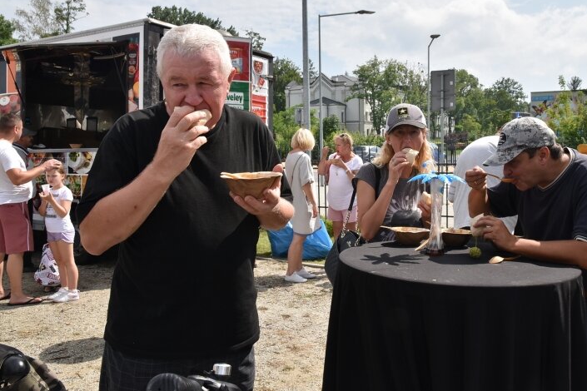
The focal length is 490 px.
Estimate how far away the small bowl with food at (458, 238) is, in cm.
258.4
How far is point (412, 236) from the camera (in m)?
2.629
